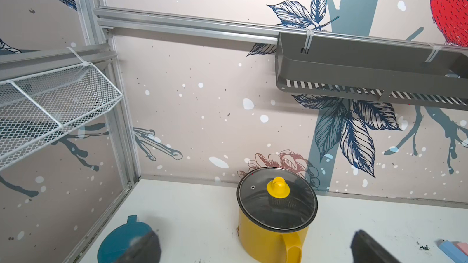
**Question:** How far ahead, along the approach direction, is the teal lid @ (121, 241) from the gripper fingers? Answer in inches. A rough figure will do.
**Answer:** 6 inches

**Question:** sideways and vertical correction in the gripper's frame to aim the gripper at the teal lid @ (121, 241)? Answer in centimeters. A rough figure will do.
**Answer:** 23 centimeters left, 24 centimeters down

